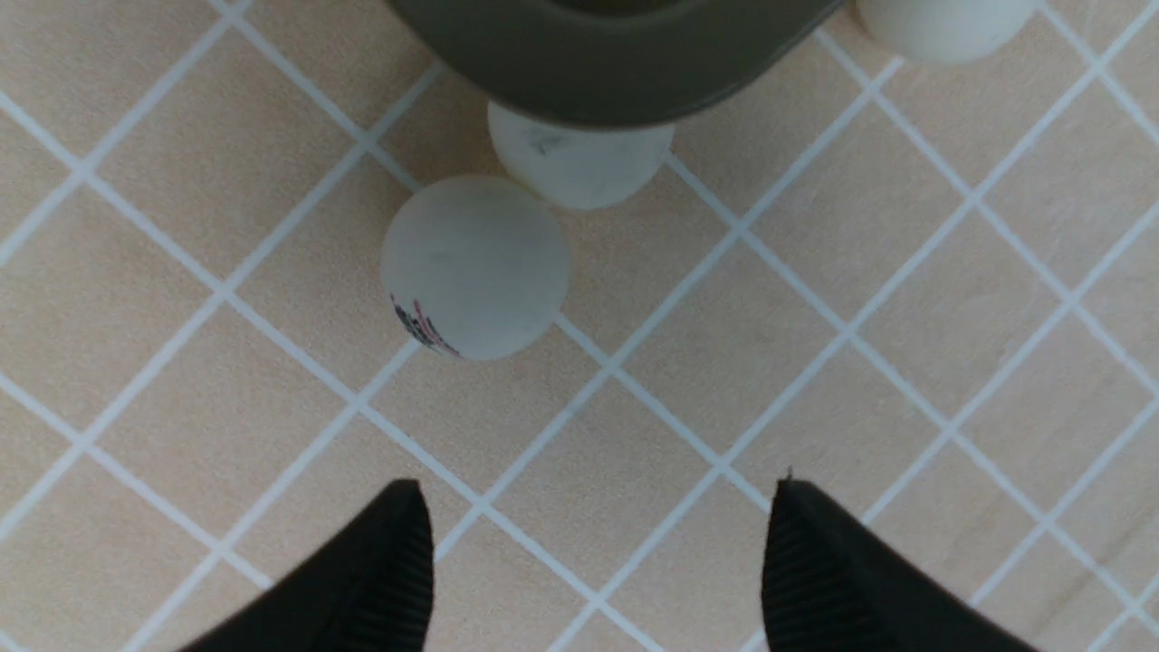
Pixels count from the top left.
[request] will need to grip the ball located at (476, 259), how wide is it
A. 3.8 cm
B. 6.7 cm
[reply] A
